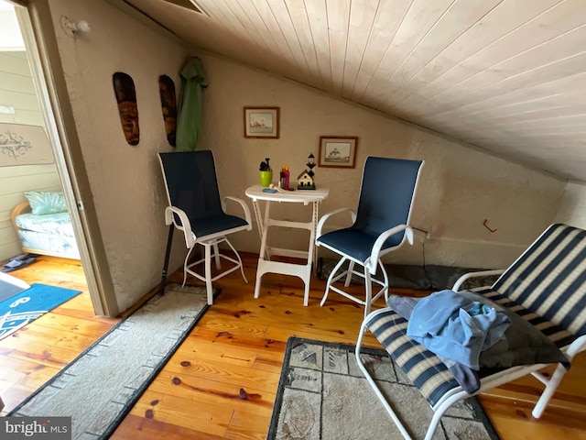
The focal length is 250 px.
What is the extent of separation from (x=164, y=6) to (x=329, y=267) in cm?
226

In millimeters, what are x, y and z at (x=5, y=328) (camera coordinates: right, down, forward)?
(-1931, 727, 1670)

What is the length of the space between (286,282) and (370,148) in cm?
148

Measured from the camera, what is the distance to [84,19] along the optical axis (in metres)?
1.43

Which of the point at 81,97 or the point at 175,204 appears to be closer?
the point at 81,97

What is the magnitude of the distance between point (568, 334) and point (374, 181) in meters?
1.34

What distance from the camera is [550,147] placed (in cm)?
133

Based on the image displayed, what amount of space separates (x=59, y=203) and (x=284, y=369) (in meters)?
3.06

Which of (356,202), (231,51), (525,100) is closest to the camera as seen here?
(525,100)

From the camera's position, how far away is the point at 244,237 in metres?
2.84

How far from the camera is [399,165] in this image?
6.00 feet

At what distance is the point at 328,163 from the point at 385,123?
0.61 metres

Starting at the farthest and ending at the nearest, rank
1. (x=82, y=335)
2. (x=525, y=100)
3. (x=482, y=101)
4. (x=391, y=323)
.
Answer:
(x=82, y=335) > (x=391, y=323) > (x=482, y=101) > (x=525, y=100)

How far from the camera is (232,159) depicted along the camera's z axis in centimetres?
257

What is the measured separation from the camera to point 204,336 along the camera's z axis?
5.43ft

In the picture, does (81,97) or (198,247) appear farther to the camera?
(198,247)

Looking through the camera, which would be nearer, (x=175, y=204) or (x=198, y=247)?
(x=175, y=204)

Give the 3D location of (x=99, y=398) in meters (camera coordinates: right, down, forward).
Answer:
(-0.97, 0.89, 1.24)

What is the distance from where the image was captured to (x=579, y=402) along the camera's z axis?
132 centimetres

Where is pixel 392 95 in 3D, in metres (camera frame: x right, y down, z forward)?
(0.61, -0.77, 1.54)

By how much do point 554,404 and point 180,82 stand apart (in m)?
3.40

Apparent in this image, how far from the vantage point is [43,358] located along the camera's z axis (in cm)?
146

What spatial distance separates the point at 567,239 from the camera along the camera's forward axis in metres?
1.43
